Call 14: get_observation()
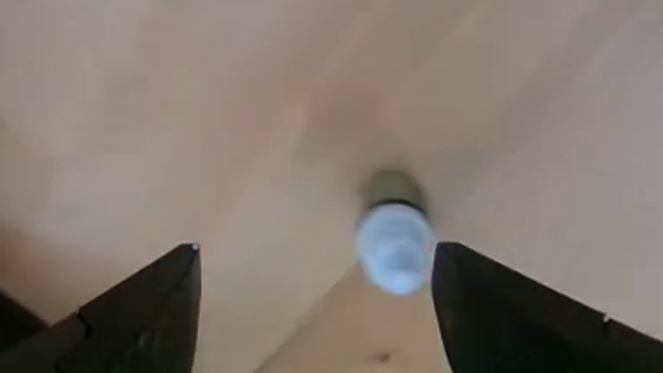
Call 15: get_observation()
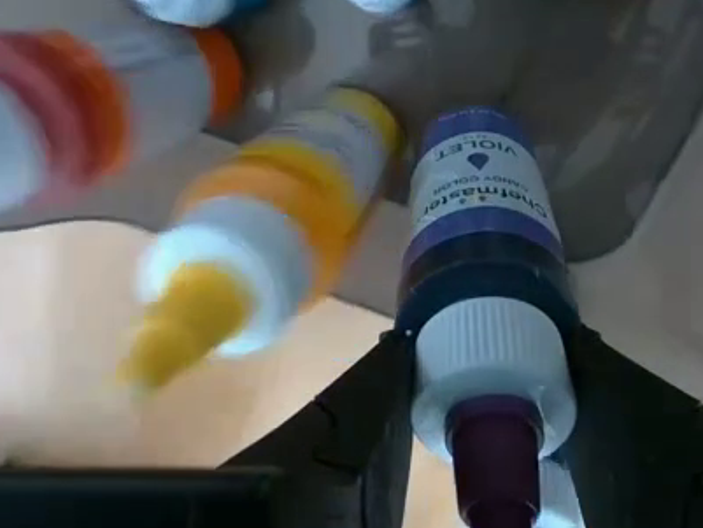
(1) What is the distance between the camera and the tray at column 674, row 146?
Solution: I'd estimate 6.5 in.
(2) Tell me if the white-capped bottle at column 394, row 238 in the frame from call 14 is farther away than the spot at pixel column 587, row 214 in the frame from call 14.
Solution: No.
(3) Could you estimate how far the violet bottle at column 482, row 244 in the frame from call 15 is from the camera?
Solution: I'd estimate 4.0 in.
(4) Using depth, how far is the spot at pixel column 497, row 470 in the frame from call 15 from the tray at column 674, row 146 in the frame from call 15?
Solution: ~5.4 in
